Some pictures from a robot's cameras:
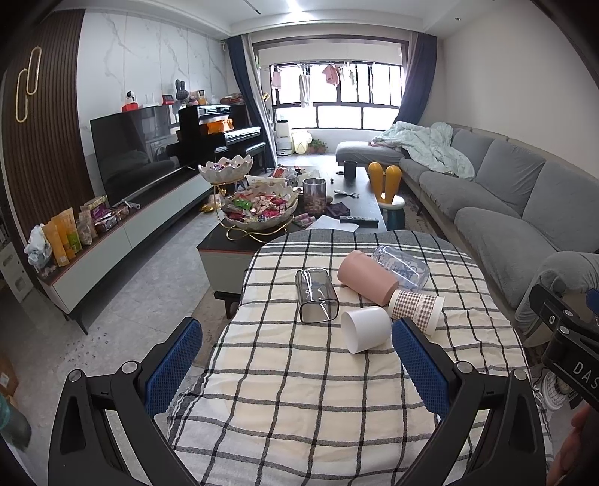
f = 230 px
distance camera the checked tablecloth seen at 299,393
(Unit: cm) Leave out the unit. 28.8
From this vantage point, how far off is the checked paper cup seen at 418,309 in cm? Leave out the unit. 33.6
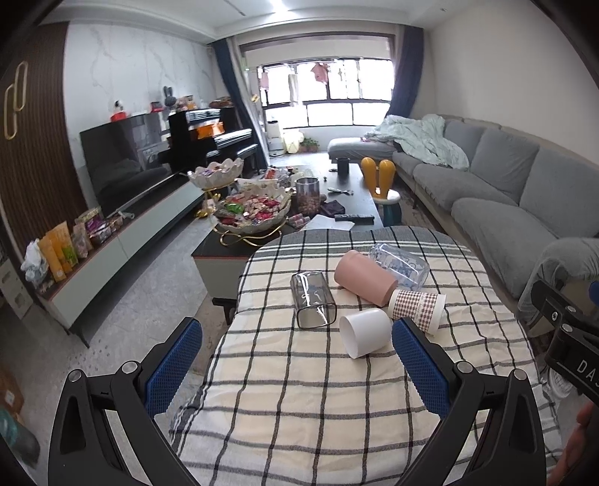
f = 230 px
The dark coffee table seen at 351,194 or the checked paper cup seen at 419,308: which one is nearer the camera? checked paper cup
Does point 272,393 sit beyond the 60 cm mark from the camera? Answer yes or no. No.
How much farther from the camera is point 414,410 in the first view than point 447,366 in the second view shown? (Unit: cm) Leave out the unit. 17.6
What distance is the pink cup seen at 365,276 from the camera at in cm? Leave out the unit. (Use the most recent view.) 39.8
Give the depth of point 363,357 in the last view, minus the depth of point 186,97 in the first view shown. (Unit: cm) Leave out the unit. -157.6
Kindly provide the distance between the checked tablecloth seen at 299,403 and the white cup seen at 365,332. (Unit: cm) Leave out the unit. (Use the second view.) 13.7
